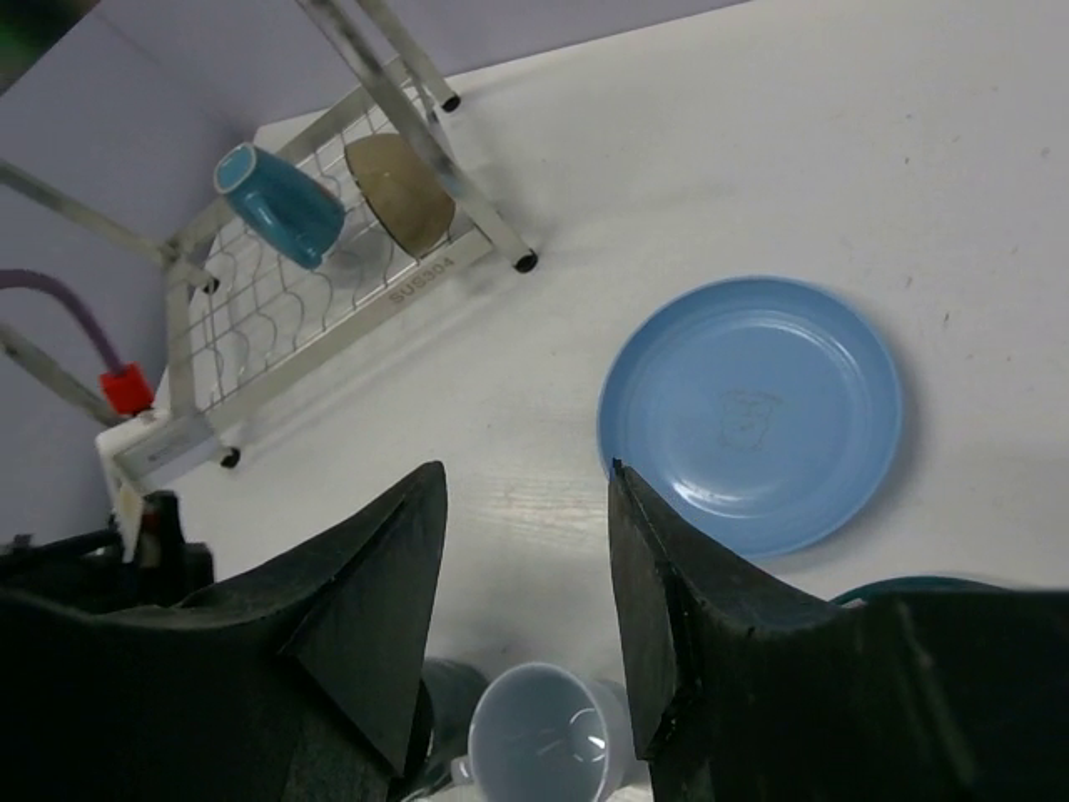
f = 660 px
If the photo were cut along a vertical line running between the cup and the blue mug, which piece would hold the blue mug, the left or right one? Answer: left
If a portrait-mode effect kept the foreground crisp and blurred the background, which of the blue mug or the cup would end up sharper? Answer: the cup
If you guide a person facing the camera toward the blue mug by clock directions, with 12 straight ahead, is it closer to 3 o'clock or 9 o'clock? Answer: 3 o'clock
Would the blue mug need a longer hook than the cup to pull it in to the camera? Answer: yes
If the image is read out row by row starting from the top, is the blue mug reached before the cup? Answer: yes
